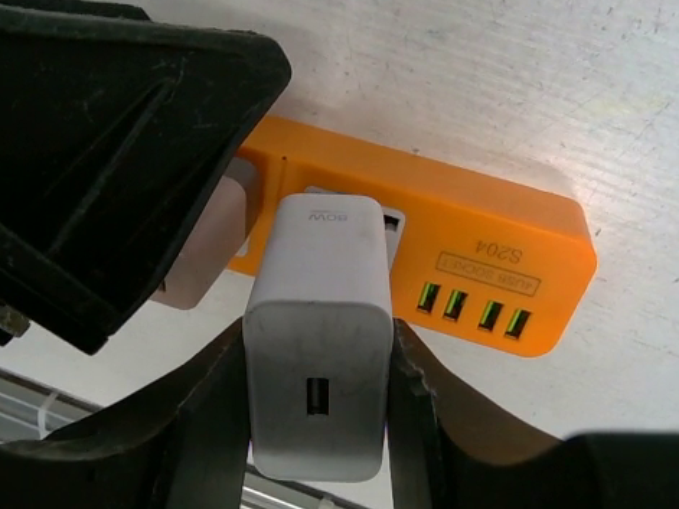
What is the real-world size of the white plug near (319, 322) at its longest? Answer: about 3.0 inches
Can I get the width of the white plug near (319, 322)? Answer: about 1.2 inches
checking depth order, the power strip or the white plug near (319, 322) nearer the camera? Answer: the white plug
